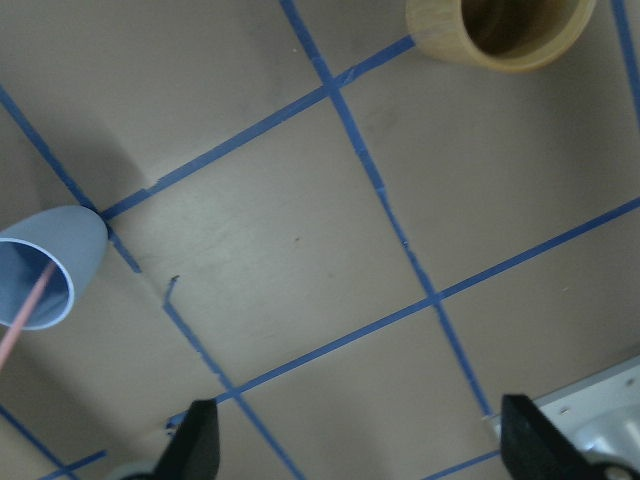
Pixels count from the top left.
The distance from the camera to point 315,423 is 547 mm.
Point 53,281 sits 391 mm from the camera.
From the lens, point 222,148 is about 412 mm away.
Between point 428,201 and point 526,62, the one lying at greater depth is point 428,201.
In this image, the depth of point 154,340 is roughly 489 mm.
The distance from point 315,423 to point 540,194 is 356 mm.
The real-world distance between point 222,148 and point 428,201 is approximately 198 mm.
